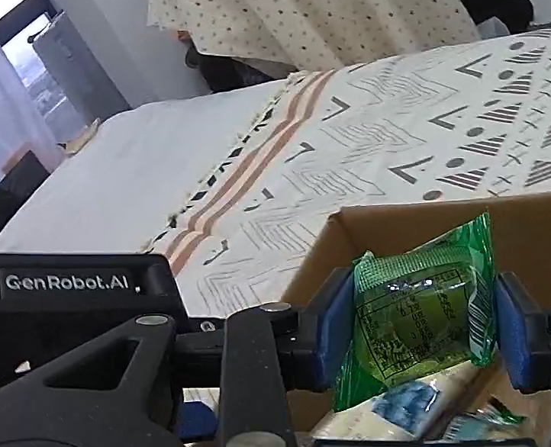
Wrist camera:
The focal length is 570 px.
<question>depth from camera for the spot at pixel x=550, y=188
Tell me briefly.</question>
<answer>Close to 38.2 cm.</answer>
<question>which one is more distant the spot at pixel x=185, y=87 or the spot at pixel x=117, y=143
Tell me briefly.</question>
<answer>Farther: the spot at pixel x=185, y=87</answer>
<question>Could you estimate how far the spot at pixel x=504, y=137 is from the camera? Tell me briefly.</question>
<answer>I'd estimate 46.8 cm.</answer>
<question>distance from camera to the spot at pixel x=423, y=135? Tell me briefly.</question>
<answer>55.3 cm.</answer>
<question>Depth estimate for the spot at pixel x=270, y=361, please. Tell me briefly.</question>
<answer>Estimated at 8.2 cm.</answer>
<question>How much distance separates the camera from the spot at pixel x=544, y=15? Tell me briefly.</question>
<answer>Maybe 147.1 cm.</answer>
